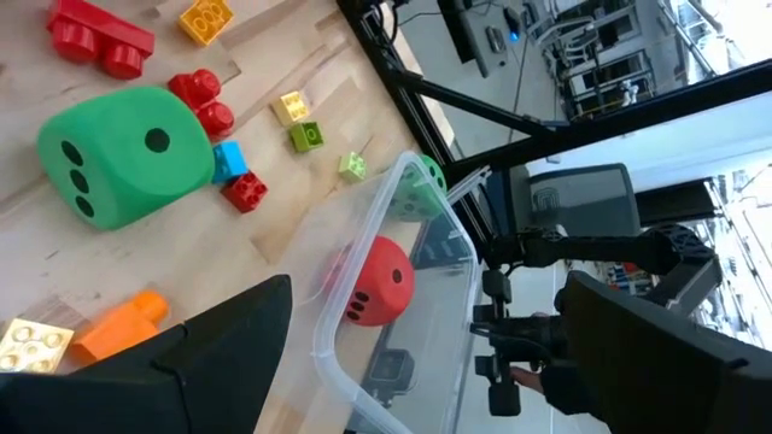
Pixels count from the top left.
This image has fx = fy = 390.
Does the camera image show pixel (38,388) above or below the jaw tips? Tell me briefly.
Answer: Pixel (38,388) appears below the jaw tips in the camera image.
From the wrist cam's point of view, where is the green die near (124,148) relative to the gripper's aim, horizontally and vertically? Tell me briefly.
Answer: Go 178 millimetres left and 14 millimetres up.
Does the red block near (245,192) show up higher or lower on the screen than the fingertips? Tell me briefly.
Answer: In the 2D image, the red block near (245,192) appears higher than the fingertips.
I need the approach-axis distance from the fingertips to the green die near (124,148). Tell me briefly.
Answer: Something like 149 millimetres.
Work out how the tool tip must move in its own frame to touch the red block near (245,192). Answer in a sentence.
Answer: Move the gripper 152 millimetres left, 49 millimetres down and 272 millimetres forward.
